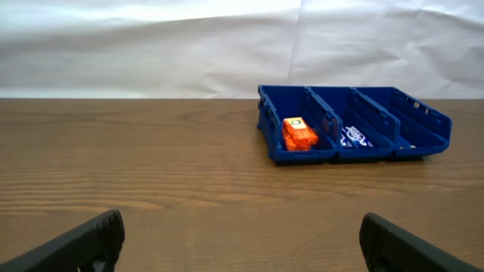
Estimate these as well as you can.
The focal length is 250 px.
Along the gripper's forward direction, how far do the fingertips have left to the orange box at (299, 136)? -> 29.1 cm
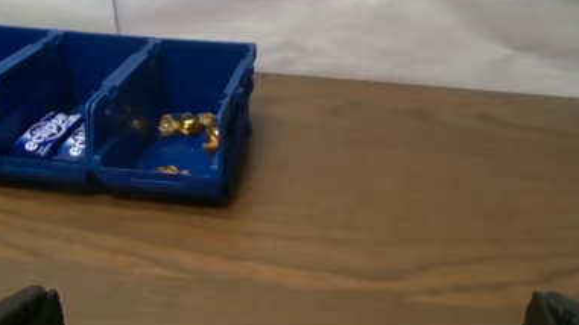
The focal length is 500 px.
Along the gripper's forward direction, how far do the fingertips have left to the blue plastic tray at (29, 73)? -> 33.1 cm
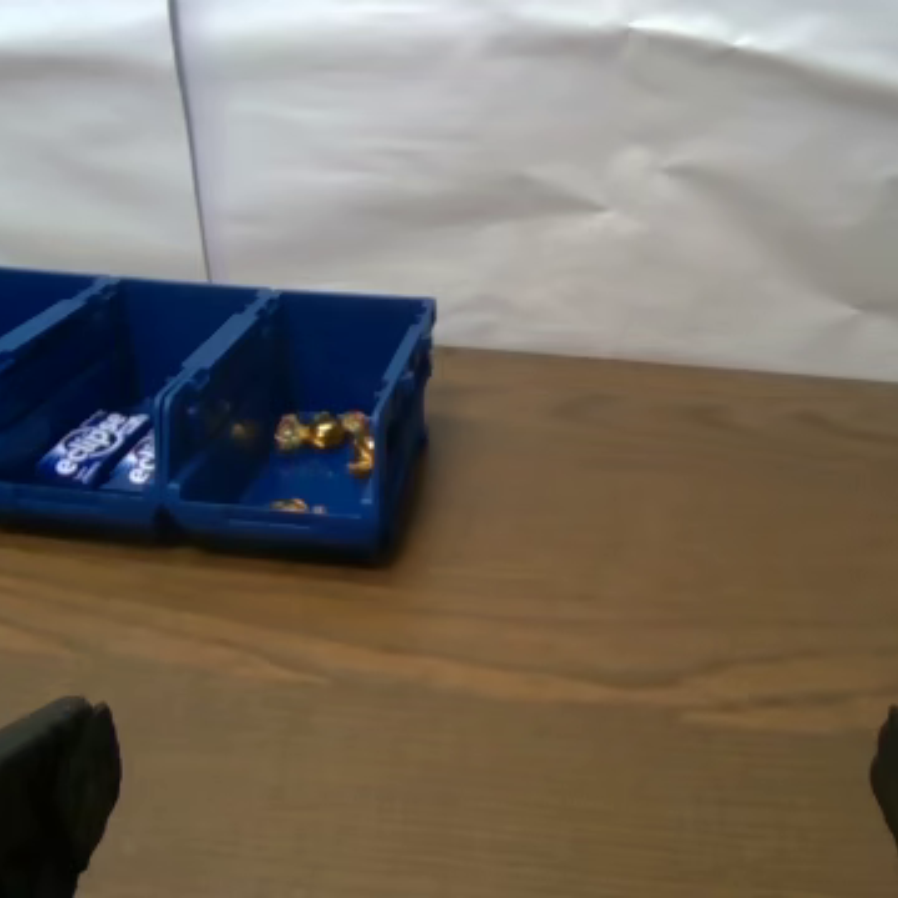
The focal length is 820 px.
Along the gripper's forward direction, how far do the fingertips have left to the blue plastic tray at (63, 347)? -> 33.1 cm
